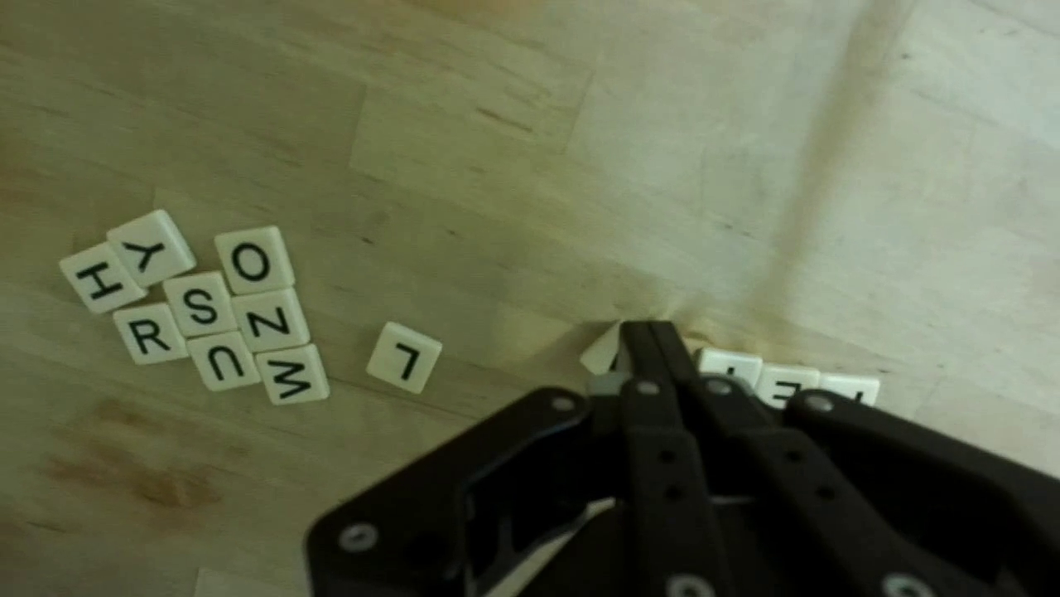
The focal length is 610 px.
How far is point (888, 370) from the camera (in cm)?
18.8
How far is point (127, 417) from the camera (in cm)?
20.3
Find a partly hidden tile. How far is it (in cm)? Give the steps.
Location: (196, 293)
Endpoints: (193, 274), (206, 334)
Span in the image = sqrt((206 - 193)^2 + (334 - 274)^2) = 61 px
Real span: about 1.9 cm
Depth = focal length * real span / span in the image = 610 * 1.9 / 61 = 19.0 cm
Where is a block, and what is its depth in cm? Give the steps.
Location: (407, 351)
Endpoints: (376, 345), (432, 370)
Span in the image = sqrt((432 - 376)^2 + (370 - 345)^2) = 61 px
Real span: about 1.8 cm
Depth = focal length * real span / span in the image = 610 * 1.8 / 61 = 18.0 cm
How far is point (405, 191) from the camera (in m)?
0.172
